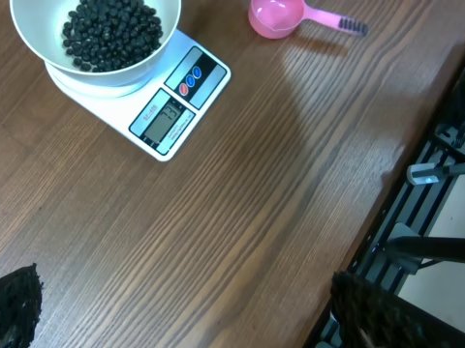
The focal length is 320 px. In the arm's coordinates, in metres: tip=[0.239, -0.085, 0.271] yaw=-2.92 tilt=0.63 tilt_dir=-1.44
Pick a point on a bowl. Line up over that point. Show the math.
Bowl: pixel (39, 14)
Going straight down, the gripper lands at: (177, 242)
Error right in the image ≈ -0.154 m
Error up in the image ≈ 0.244 m
Image right, in the arm's axes = (cos(yaw), sin(yaw)) = (cos(-2.92), sin(-2.92)) = (-0.976, -0.220)
Image up, in the arm's axes = (-sin(yaw), cos(yaw)) = (0.220, -0.976)
Move = error right × image right + error up × image up = -0.154 × (-0.976, -0.220) + 0.244 × (0.220, -0.976) = (0.204, -0.204) m
Target = tip + move = (0.239, -0.085) + (0.204, -0.204) = (0.443, -0.289) m
Distance to move = √(0.204² + (-0.204)²) = 0.288 m
Already lined up (within 0.02 m)? 0.288 ≥ 0.02, so no
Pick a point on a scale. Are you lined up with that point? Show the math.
Scale: pixel (155, 107)
Going straight down, the gripper lands at: (177, 242)
Error right in the image ≈ -0.029 m
Error up in the image ≈ 0.161 m
Image right, in the arm's axes = (cos(yaw), sin(yaw)) = (cos(-2.92), sin(-2.92)) = (-0.976, -0.220)
Image up, in the arm's axes = (-sin(yaw), cos(yaw)) = (0.220, -0.976)
Move = error right × image right + error up × image up = -0.029 × (-0.976, -0.220) + 0.161 × (0.220, -0.976) = (0.064, -0.151) m
Target = tip + move = (0.239, -0.085) + (0.064, -0.151) = (0.303, -0.236) m
Distance to move = √(0.064² + (-0.151)²) = 0.164 m
Lined up (within 0.02 m)? 0.164 ≥ 0.02, so no
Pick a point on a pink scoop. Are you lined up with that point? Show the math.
Pink scoop: pixel (275, 14)
Going straight down, the gripper lands at: (177, 242)
Error right in the image ≈ 0.126 m
Error up in the image ≈ 0.300 m
Image right, in the arm's axes = (cos(yaw), sin(yaw)) = (cos(-2.92), sin(-2.92)) = (-0.976, -0.220)
Image up, in the arm's axes = (-sin(yaw), cos(yaw)) = (0.220, -0.976)
Move = error right × image right + error up × image up = 0.126 × (-0.976, -0.220) + 0.300 × (0.220, -0.976) = (-0.057, -0.321) m
Target = tip + move = (0.239, -0.085) + (-0.057, -0.321) = (0.182, -0.406) m
Distance to move = √((-0.057)² + (-0.321)²) = 0.326 m
Lined up (within 0.02 m)? 0.326 ≥ 0.02, so no
